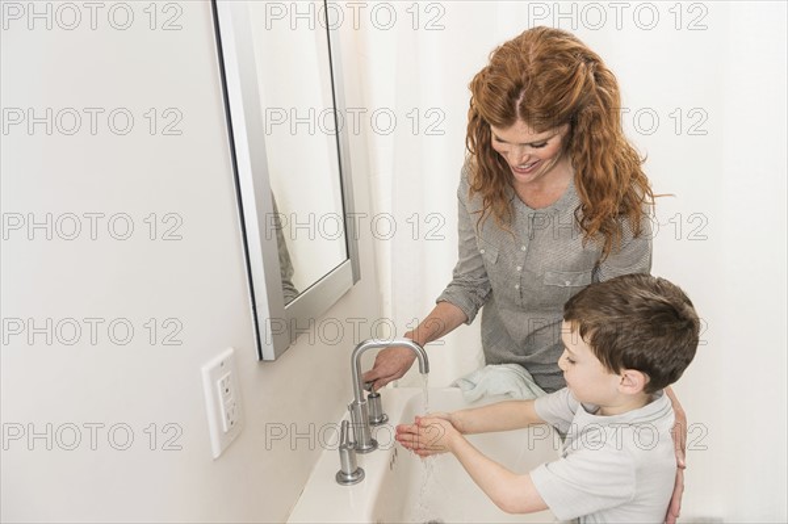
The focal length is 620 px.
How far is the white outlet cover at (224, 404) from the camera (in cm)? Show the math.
Edge pixels: (216, 355), (228, 447)
Physical size ≈ 10.8 cm
Size in the image = √((228 − 216)² + (447 − 355)²) = 93 px
Distance = focal length × physical size ÷ size in the image = 620 × 10.8 ÷ 93 = 72.0 cm
